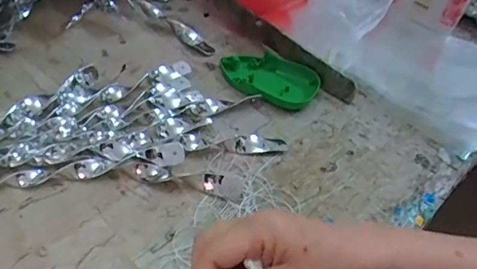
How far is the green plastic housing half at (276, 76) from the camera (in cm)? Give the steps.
Opposite edges: (221, 58), (314, 96)
Actual span ≈ 13.8 cm
Span in the image = √((314 - 221)² + (96 - 58)²) = 100 px
Focal length ≈ 460 px
Distance from the camera = focal length × actual span / span in the image = 460 × 13.8 / 100 = 63.5 cm
